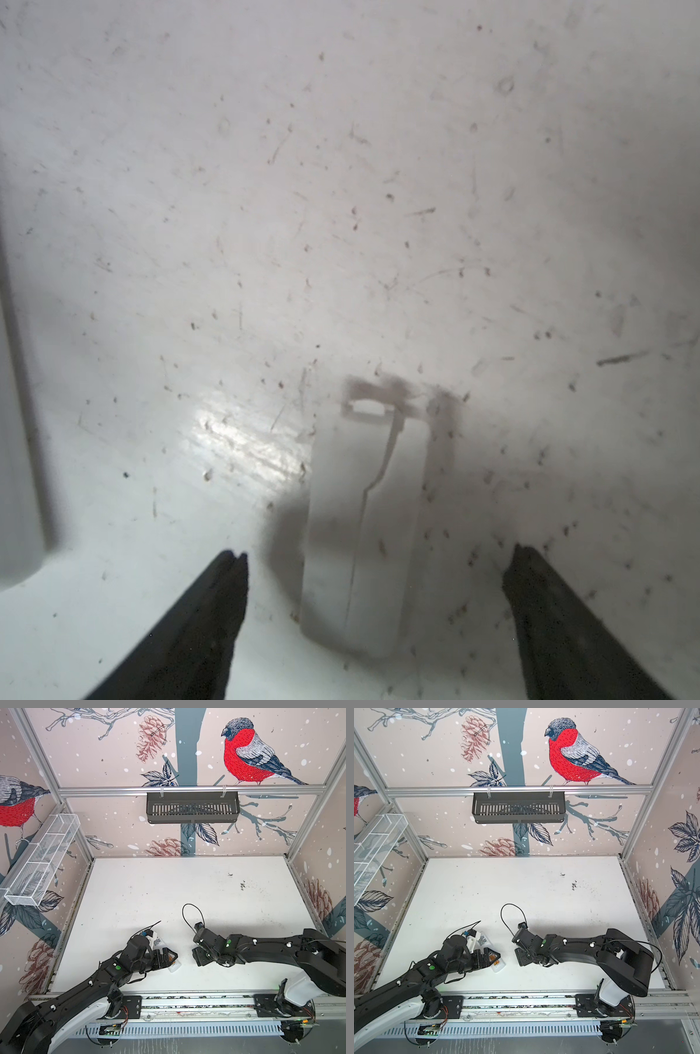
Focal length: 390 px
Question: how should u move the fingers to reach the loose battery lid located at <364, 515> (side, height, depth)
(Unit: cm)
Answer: left: 0.2cm; up: 0.4cm; forward: 1.1cm

